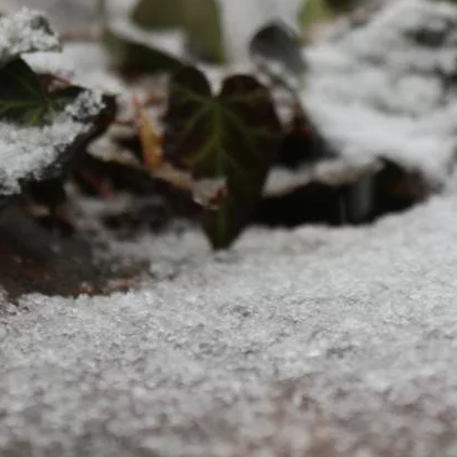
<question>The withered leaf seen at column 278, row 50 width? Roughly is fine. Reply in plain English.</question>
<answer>Roughly 22 millimeters.</answer>
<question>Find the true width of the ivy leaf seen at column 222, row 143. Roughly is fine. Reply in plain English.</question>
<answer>I'd put it at 37 millimeters.</answer>
